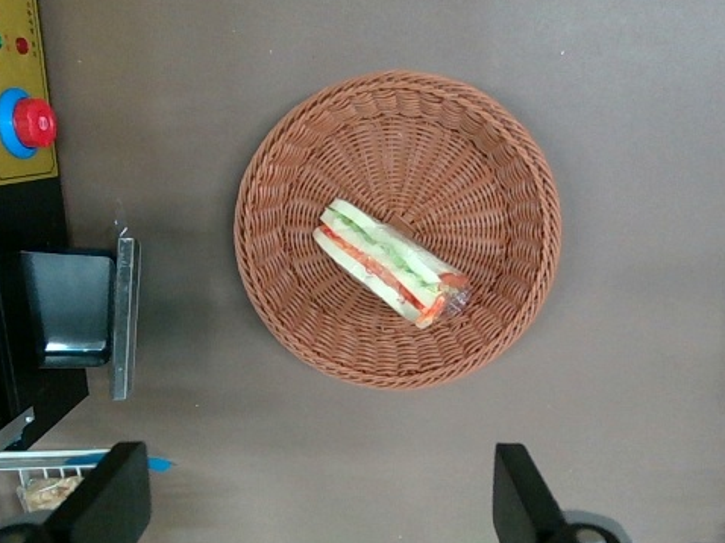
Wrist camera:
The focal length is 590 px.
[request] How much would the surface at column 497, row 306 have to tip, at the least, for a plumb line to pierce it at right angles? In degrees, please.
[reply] 57
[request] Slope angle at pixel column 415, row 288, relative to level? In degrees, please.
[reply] 40
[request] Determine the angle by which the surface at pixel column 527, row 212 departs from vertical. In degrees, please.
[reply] 28
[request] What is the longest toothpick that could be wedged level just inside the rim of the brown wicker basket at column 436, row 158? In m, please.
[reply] 0.275
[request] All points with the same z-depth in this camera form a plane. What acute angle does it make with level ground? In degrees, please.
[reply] 16
